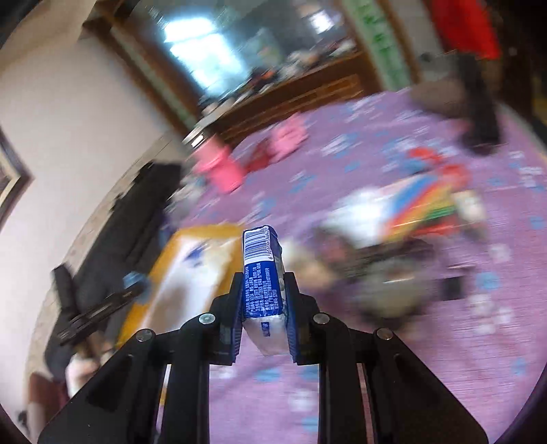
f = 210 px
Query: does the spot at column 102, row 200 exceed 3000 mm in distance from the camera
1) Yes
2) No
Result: 2)
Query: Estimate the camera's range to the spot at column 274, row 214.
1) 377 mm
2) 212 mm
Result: 1)
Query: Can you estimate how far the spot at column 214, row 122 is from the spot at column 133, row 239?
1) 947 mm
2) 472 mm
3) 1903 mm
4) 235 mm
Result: 1)
